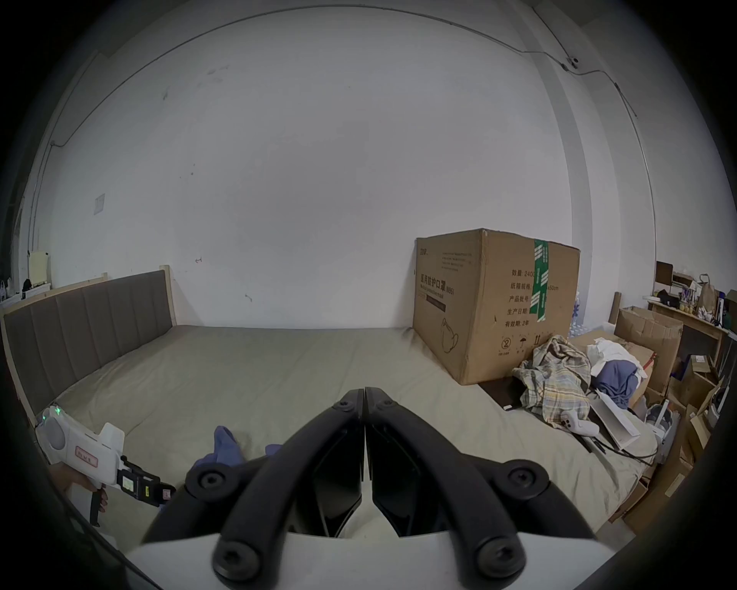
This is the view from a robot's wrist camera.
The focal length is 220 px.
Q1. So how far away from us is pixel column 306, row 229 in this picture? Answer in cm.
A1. ~106.4 centimeters

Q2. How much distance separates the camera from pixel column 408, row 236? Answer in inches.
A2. ~44.1 inches

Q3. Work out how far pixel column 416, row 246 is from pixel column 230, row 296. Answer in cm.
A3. ~108.0 centimeters

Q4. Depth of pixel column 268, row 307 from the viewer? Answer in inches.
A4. ~44.3 inches

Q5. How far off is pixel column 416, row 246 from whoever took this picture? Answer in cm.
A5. ~113.3 centimeters

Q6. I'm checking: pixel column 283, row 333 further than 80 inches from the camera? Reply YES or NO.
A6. NO

